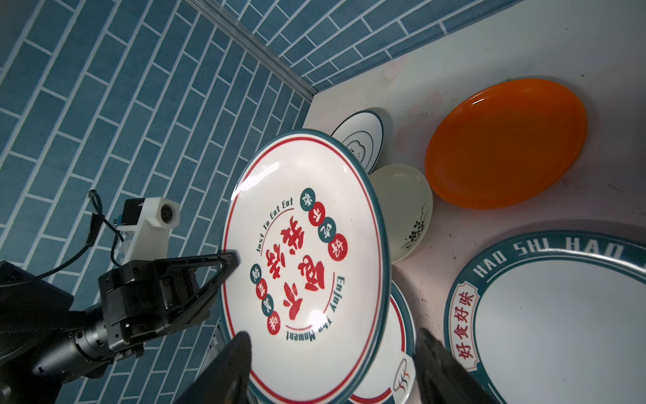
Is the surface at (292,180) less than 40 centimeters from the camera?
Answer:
yep
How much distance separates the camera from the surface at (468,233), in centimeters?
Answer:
about 26.7 centimeters
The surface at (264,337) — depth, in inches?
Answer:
about 7.6 inches
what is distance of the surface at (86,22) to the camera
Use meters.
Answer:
about 0.455 meters
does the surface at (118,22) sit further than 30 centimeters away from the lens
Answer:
yep
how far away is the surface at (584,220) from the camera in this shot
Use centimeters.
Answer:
about 20.3 centimeters
